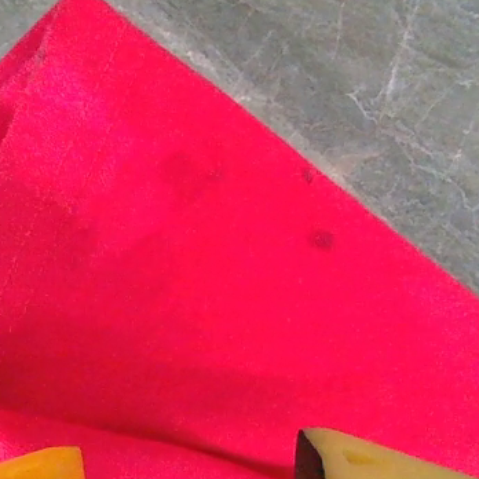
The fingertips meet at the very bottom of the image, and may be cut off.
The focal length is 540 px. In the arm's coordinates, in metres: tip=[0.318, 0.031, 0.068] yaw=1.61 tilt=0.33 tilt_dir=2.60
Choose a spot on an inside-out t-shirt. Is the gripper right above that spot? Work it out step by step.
Inside-out t-shirt: pixel (161, 244)
Where the gripper would land: (154, 356)
Offset right in the picture ≈ 0.003 m
Offset up in the picture ≈ 0.030 m
Picture right, in the arm's axes = (cos(yaw), sin(yaw)) = (cos(1.61), sin(1.61)) = (-0.039, 0.999)
Picture up, in the arm's axes = (-sin(yaw), cos(yaw)) = (-0.999, -0.039)
Move = offset right × picture right + offset up × picture up = 0.003 × (-0.039, 0.999) + 0.030 × (-0.999, -0.039) = (-0.030, 0.002) m
New position = tip + move = (0.318, 0.031) + (-0.030, 0.002) = (0.288, 0.033) m
Length of the move = √((-0.030)² + 0.002²) = 0.030 m
Lined up (within 0.02 m)? 0.030 ≥ 0.02, so no
